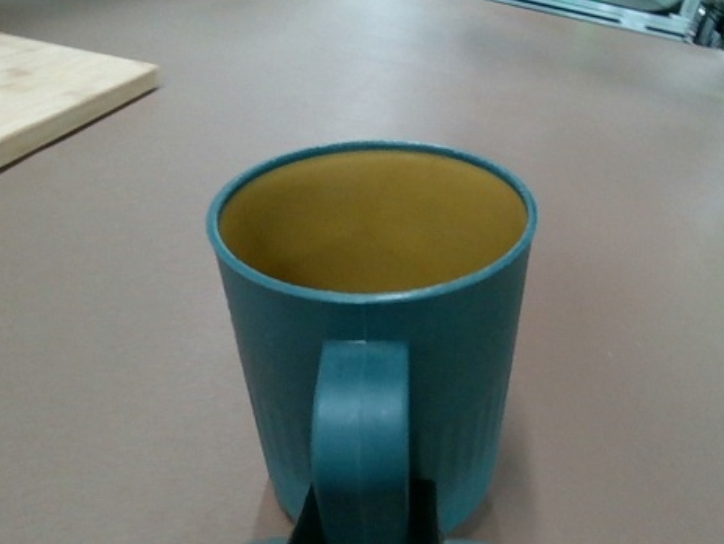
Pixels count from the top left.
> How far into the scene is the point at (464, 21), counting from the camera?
103.4 centimeters
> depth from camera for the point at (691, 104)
78.2 centimeters
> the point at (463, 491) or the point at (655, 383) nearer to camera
the point at (463, 491)
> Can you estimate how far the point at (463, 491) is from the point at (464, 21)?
101.2 centimeters
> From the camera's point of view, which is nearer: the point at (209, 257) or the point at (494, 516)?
the point at (494, 516)
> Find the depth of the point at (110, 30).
65.2 centimeters
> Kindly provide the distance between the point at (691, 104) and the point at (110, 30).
71.3 centimeters
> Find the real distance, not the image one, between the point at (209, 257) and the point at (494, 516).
18.7 centimeters
